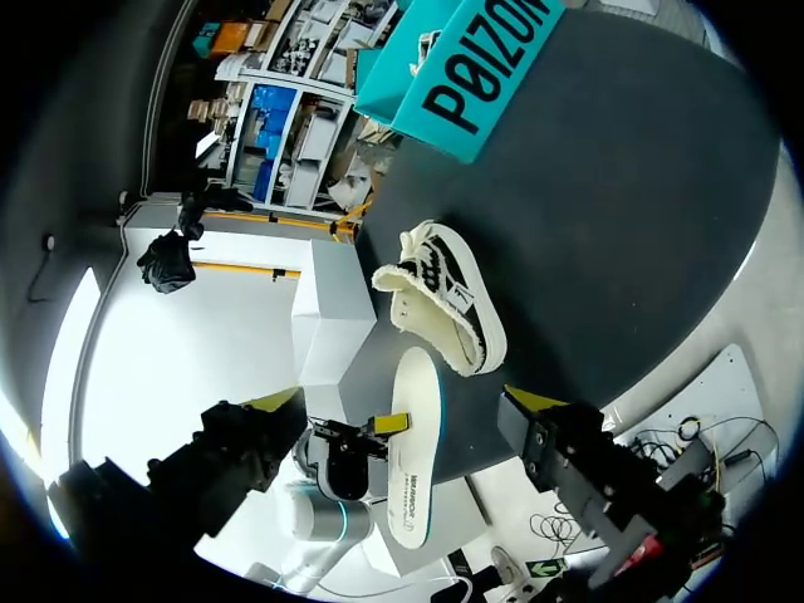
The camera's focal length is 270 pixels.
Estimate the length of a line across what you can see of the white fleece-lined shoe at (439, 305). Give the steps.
Physical span ≈ 13.1 cm
Opposite edges: (397, 327), (482, 284)
Span in the image = √((482 - 397)² + (327 - 284)²) = 95 px
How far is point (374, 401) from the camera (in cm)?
62.2
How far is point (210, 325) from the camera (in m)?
1.507
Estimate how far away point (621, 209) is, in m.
0.193
